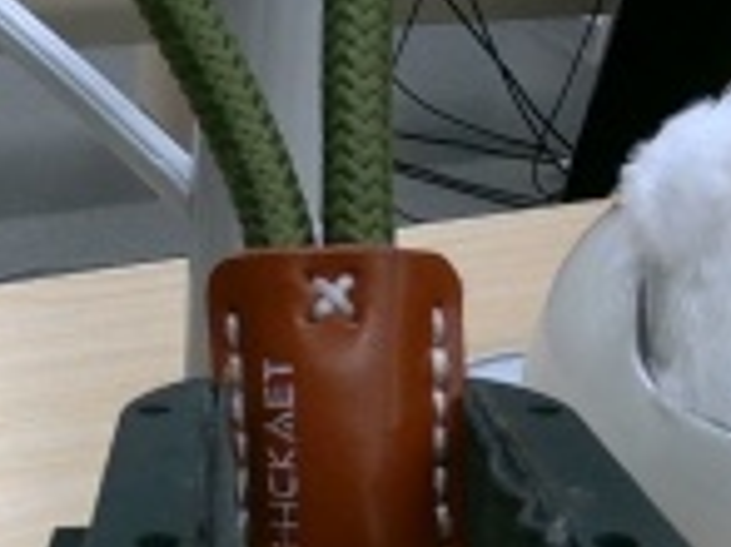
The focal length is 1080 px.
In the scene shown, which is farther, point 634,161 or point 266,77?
point 634,161

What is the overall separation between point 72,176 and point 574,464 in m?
1.856

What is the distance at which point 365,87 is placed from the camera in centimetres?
10.9

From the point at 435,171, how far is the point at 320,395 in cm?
185.6

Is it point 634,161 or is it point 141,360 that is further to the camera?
point 141,360

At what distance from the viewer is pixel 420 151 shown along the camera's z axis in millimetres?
2012

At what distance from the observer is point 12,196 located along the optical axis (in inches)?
69.74

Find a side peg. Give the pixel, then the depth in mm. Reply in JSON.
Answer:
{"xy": [57, 62], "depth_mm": 164}

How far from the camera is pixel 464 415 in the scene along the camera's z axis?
0.104 metres

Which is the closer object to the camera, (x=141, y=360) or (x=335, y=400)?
(x=335, y=400)

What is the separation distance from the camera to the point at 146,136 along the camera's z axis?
166 millimetres

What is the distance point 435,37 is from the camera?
1982 mm

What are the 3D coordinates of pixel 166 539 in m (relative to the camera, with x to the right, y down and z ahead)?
(-0.014, 0.019, 0.076)

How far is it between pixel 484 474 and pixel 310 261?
2.4 centimetres

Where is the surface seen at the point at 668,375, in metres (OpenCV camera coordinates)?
(0.060, 0.021, 0.221)

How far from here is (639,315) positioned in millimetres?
230

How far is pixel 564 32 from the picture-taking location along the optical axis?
2.062 m

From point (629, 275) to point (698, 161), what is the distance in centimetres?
2.9
